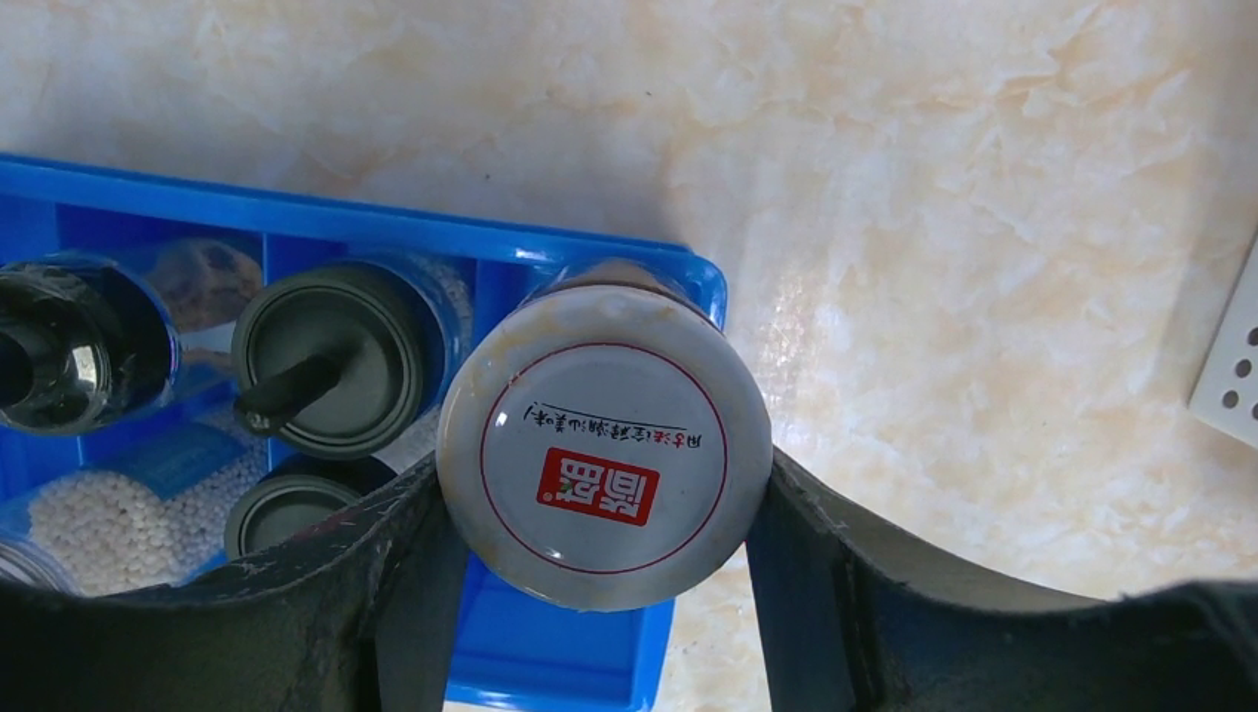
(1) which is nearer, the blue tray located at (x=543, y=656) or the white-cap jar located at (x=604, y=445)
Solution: white-cap jar
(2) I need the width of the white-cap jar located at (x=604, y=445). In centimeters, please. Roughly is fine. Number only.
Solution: 6
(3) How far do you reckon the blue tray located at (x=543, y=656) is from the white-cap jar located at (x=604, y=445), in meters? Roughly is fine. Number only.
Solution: 0.21
